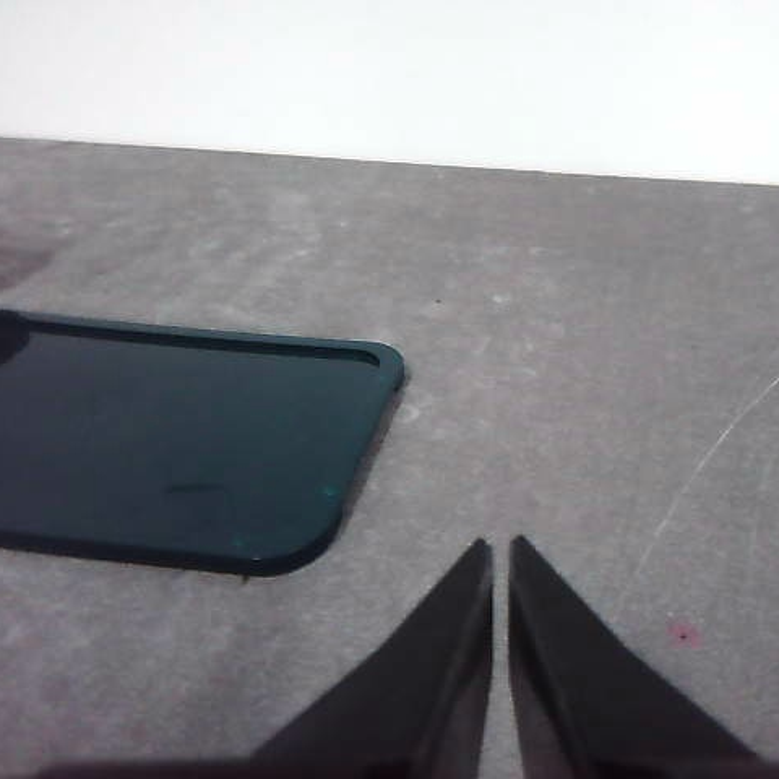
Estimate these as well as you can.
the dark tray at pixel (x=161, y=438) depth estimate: 33.3 cm.
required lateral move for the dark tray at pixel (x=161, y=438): Left.
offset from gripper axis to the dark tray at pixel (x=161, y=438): Left by 15.2 cm and down by 7.0 cm.
